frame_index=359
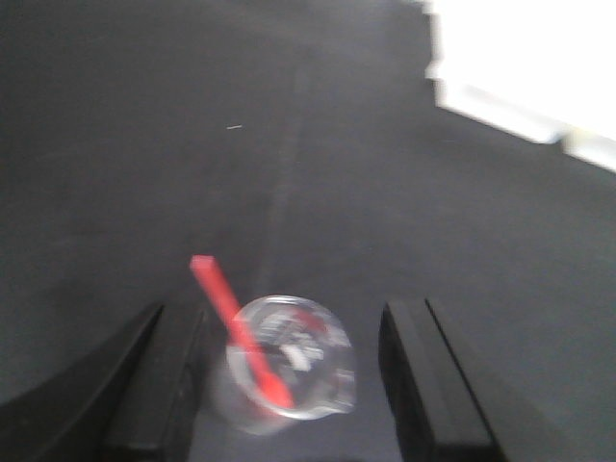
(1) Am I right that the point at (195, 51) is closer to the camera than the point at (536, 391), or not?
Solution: no
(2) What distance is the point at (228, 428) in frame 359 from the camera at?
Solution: 10.7 in
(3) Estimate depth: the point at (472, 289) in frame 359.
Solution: 15.3 in
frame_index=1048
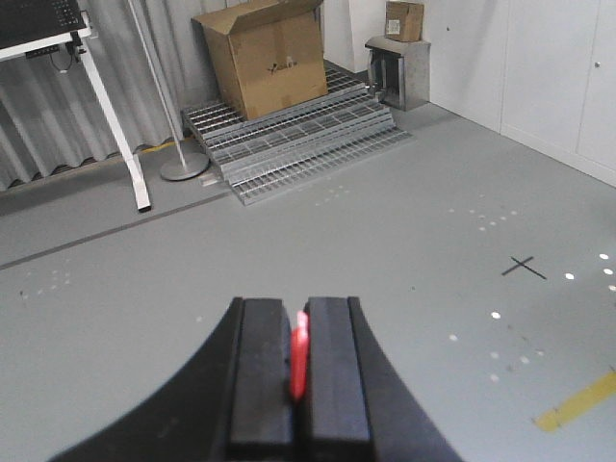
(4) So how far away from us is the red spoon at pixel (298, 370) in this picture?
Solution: 4.0 in
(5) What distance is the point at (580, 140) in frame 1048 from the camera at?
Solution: 76.8 in
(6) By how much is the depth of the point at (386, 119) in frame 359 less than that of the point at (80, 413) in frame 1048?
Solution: 35.6 in
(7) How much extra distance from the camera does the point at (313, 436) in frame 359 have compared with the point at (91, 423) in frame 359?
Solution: 8.5 in
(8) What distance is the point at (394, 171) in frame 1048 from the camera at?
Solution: 87.8 in
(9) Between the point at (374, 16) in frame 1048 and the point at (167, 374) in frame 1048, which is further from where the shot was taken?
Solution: the point at (374, 16) in frame 1048
